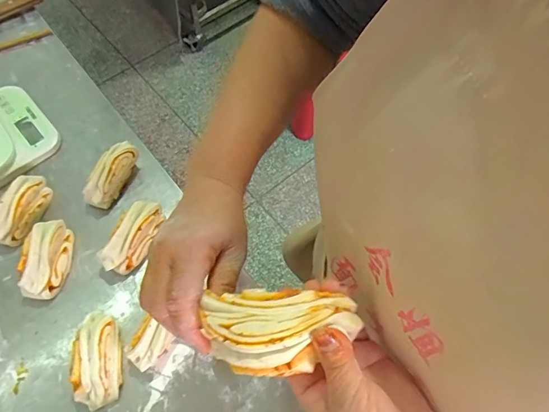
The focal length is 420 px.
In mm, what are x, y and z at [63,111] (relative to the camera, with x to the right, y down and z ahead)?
(-327, -147, 648)

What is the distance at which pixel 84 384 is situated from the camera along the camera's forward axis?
46.1 cm

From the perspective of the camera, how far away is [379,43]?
0.226 metres

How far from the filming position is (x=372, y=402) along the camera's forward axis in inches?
10.11

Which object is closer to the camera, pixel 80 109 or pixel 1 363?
pixel 1 363

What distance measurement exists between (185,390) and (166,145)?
117.5 centimetres

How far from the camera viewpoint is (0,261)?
0.552m

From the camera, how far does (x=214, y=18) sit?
5.560 ft

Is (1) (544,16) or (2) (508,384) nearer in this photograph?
(1) (544,16)

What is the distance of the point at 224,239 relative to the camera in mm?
320

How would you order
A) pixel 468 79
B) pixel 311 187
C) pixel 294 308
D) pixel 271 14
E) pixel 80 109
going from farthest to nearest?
pixel 311 187 → pixel 80 109 → pixel 271 14 → pixel 294 308 → pixel 468 79

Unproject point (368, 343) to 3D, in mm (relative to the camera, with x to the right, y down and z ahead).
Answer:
(70, 103, 311)

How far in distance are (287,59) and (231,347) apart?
23.9 centimetres

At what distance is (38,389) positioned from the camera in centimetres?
49.0

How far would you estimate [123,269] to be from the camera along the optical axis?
1.757ft

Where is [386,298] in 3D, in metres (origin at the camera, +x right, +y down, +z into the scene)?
(0.071, 0.059, 0.265)

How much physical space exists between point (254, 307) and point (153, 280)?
0.089 m

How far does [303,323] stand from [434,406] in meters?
0.112

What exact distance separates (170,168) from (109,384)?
1.087 metres

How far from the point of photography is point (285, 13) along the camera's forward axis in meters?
0.359

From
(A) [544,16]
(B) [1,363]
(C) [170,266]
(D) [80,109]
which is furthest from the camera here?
(D) [80,109]

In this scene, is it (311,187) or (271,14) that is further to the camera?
(311,187)

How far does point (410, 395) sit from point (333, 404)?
65mm
